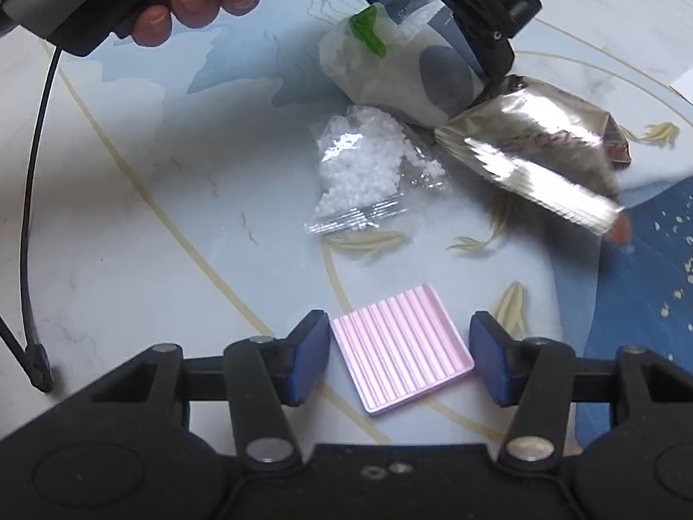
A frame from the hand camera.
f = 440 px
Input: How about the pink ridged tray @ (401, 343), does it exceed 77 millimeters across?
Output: No.
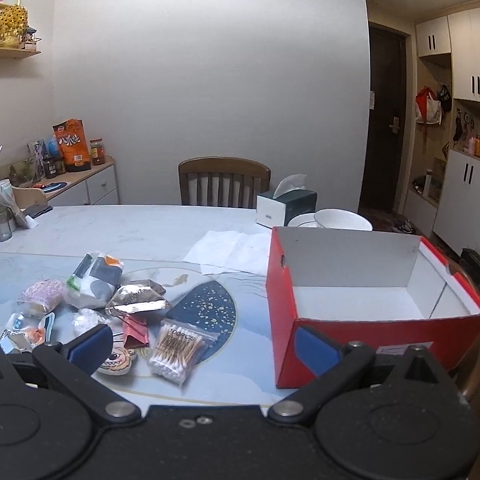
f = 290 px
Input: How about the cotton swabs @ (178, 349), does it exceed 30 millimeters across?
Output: Yes.
